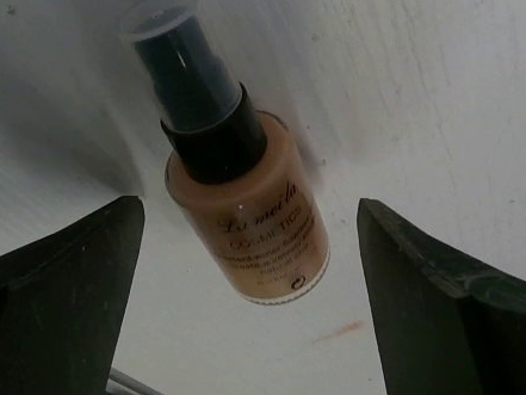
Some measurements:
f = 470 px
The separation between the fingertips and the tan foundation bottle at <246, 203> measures 4 cm.
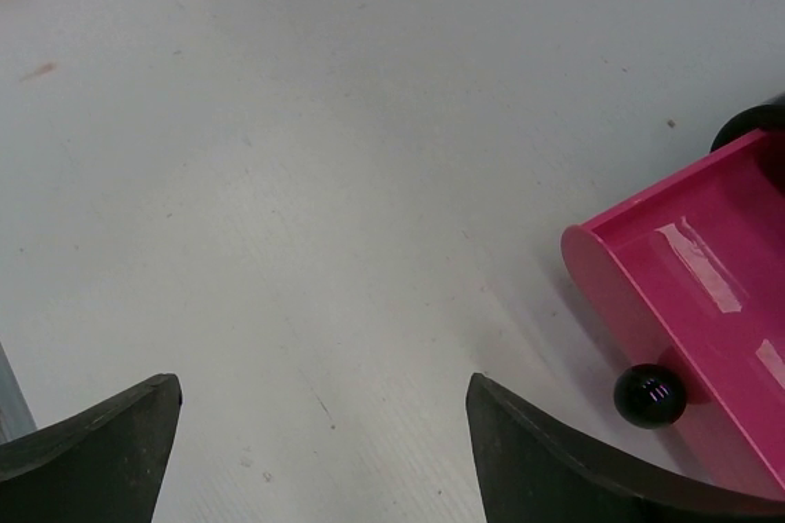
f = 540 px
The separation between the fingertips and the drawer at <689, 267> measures 24 cm.
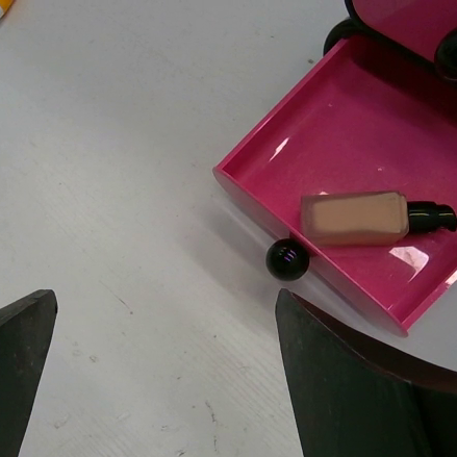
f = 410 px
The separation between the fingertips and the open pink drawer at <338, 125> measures 25 cm.
